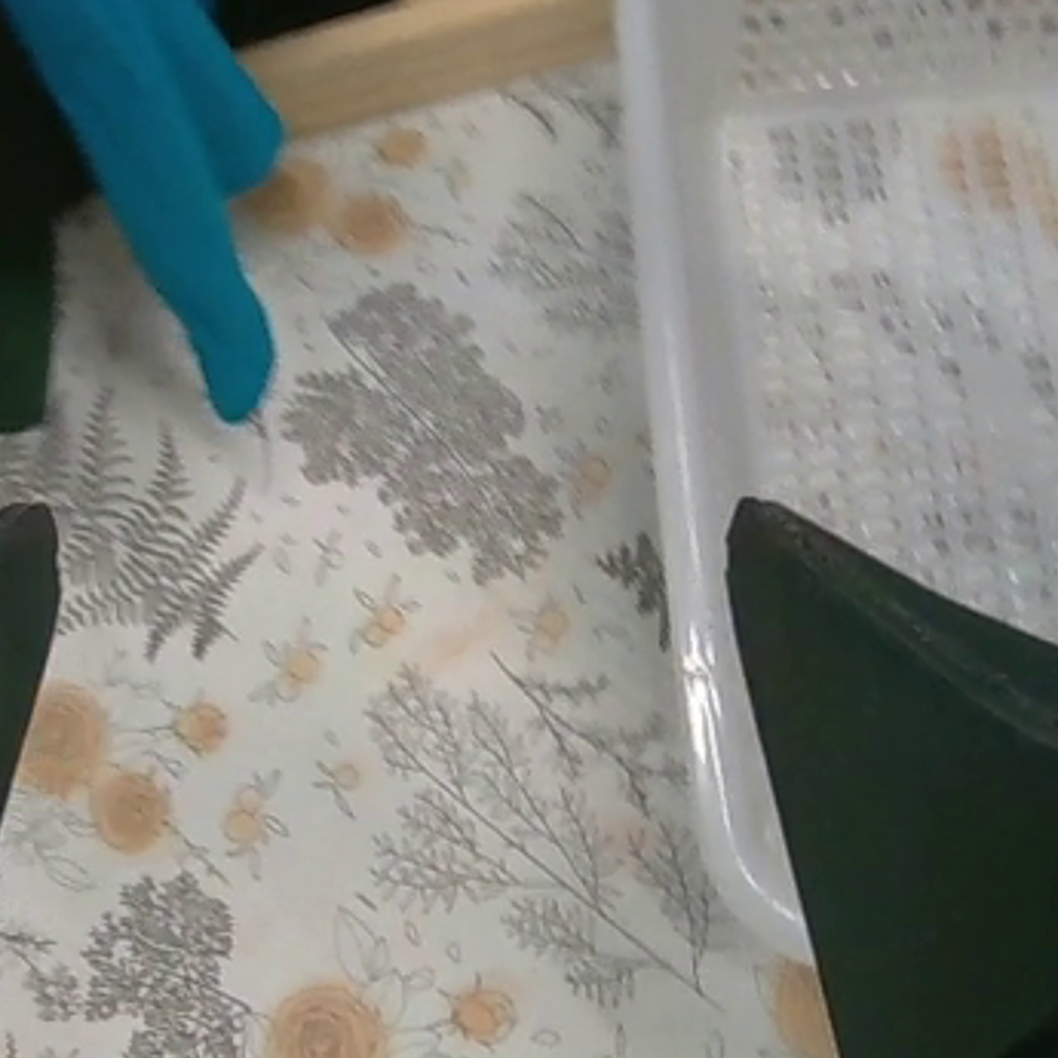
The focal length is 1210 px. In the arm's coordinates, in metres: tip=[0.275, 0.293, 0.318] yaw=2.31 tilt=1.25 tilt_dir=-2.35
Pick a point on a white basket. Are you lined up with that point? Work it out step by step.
White basket: pixel (1004, 130)
Spot straight below the gripper: (528, 733)
Gap right in the picture ~ 0.200 m
Gap up in the picture ~ 0.229 m
Picture right, in the arm's axes = (cos(yaw), sin(yaw)) = (cos(2.31), sin(2.31)) = (-0.674, 0.739)
Picture up, in the arm's axes = (-sin(yaw), cos(yaw)) = (-0.739, -0.674)
Move = gap right * picture right + gap up * picture up = 0.200 * (-0.674, 0.739) + 0.229 * (-0.739, -0.674) = (-0.304, -0.007) m
Goal = tip + move = (0.275, 0.293) + (-0.304, -0.007) = (-0.029, 0.286) m
Length of the move = sqrt((-0.304)**2 + (-0.007)**2) = 0.304 m
Lined up (within 0.02 m)? 0.304 >= 0.02, so no
